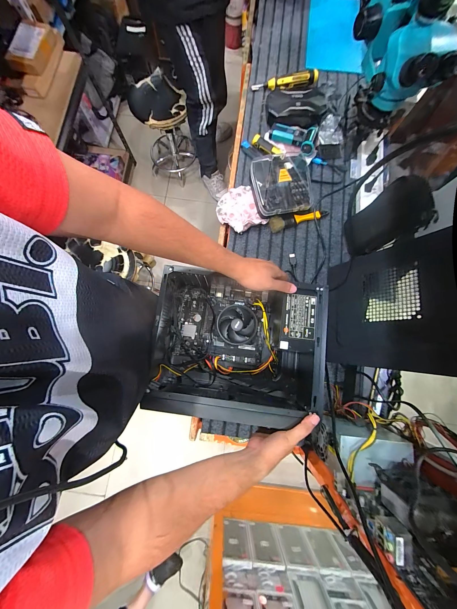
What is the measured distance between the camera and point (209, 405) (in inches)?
16.68

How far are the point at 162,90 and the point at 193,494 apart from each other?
1.653 meters

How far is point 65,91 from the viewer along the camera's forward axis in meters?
1.040

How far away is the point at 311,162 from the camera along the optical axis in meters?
0.711

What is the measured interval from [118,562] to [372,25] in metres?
1.068

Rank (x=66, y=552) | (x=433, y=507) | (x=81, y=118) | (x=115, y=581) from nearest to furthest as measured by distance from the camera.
1. (x=66, y=552)
2. (x=115, y=581)
3. (x=433, y=507)
4. (x=81, y=118)

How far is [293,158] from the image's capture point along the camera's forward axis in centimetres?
66.6

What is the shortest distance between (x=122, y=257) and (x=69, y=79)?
861 millimetres

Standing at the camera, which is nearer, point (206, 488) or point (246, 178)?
point (206, 488)

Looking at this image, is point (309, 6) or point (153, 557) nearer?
point (153, 557)

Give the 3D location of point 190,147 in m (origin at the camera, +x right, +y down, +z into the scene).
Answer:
(-0.273, -1.125, 1.606)

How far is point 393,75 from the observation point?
0.494 m

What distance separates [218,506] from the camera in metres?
0.331

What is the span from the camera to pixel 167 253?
353 millimetres

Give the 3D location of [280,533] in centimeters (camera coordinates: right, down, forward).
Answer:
(20.0, 87.7, 85.7)

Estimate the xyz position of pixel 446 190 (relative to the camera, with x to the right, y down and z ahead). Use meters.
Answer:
(0.477, -0.251, 0.492)

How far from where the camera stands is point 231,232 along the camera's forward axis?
67.0 centimetres

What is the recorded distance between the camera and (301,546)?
815 millimetres

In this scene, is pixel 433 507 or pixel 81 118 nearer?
pixel 433 507

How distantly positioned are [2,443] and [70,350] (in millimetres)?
83

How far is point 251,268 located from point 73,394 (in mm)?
329

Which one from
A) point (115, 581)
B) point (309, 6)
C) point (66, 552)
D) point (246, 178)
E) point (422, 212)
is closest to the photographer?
point (66, 552)

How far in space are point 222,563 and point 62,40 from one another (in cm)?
214.8
